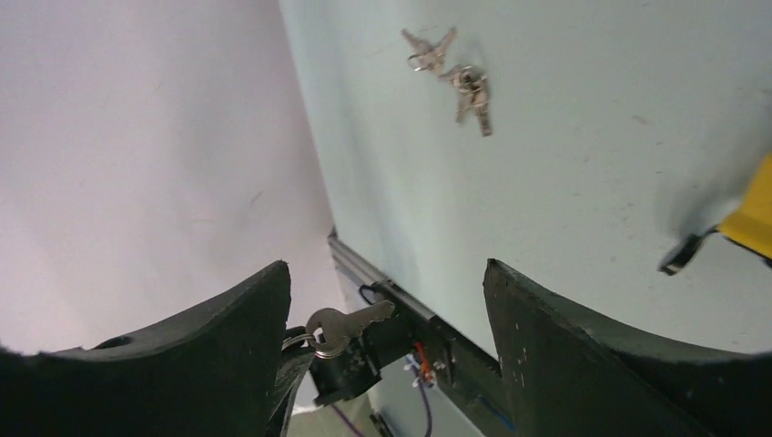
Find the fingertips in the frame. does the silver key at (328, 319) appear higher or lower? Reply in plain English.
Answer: In the frame, the silver key at (328, 319) appears lower than the fingertips.
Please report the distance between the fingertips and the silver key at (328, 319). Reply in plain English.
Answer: The straight-line distance between the gripper tips and the silver key at (328, 319) is 1.7 in.
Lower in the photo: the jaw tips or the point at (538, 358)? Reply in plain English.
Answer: The point at (538, 358) is lower in the photo.
